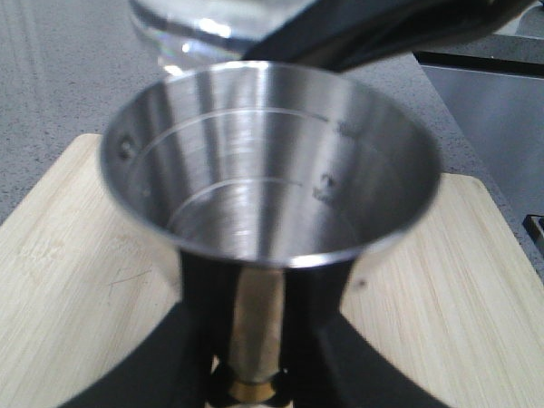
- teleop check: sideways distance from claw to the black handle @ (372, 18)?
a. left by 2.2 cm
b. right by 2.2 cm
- b.
